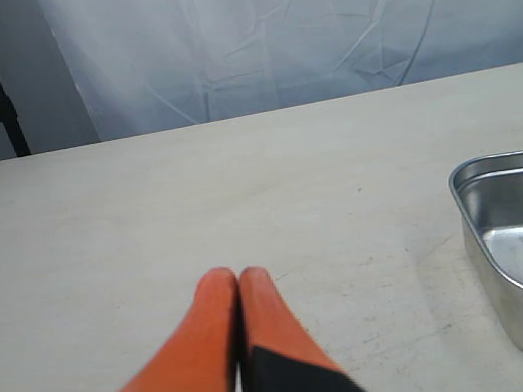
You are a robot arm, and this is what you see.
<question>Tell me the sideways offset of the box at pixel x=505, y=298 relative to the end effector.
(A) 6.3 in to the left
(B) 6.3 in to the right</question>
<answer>(B)</answer>
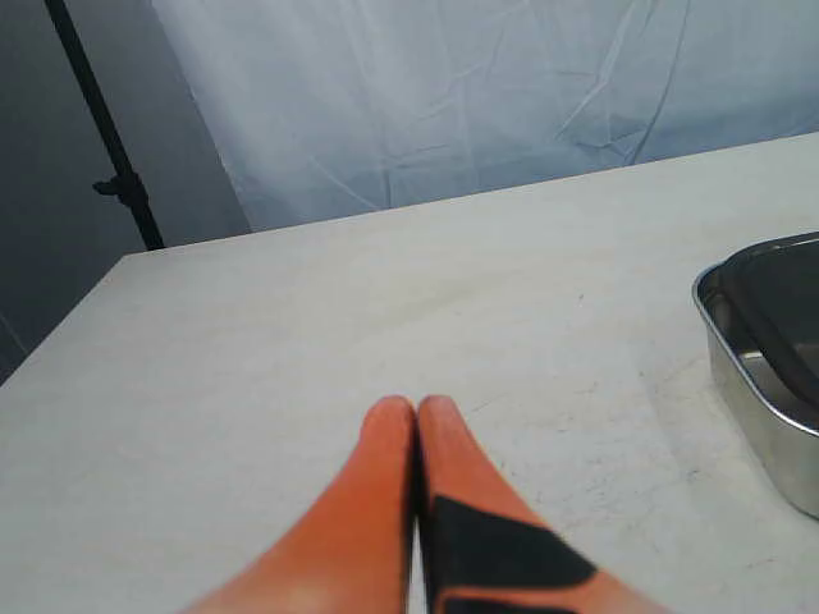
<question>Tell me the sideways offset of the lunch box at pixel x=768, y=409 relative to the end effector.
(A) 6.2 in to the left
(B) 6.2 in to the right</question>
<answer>(B)</answer>
